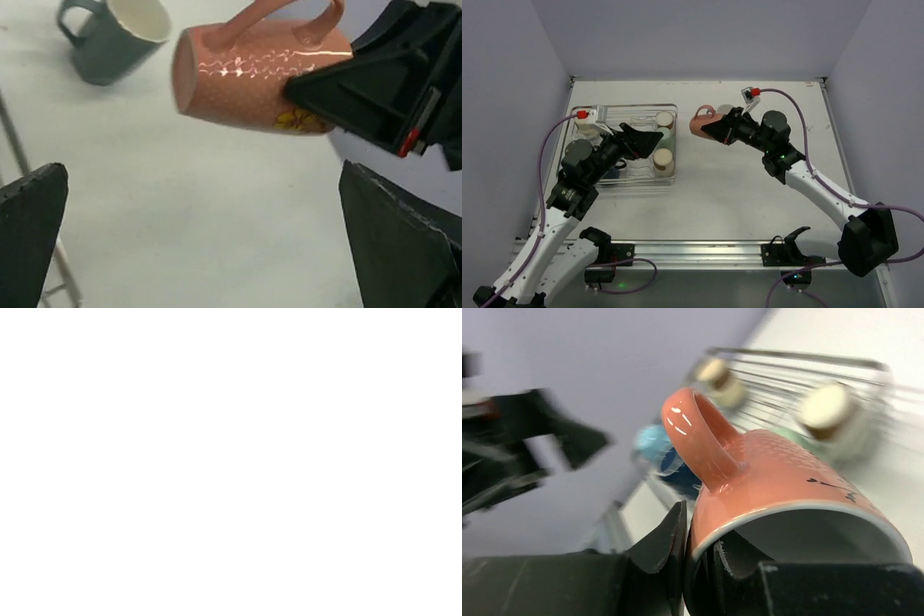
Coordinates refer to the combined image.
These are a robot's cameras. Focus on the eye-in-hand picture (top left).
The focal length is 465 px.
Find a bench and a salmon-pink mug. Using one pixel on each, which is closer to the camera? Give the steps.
Bench: pixel (134, 245), depth ≈ 48.2 cm
Salmon-pink mug: pixel (260, 62), depth ≈ 27.9 cm
Compare the depths: 27.9 < 48.2
Answer: salmon-pink mug
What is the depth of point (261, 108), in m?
0.287
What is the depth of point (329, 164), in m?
0.816
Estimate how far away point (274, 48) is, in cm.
28.4
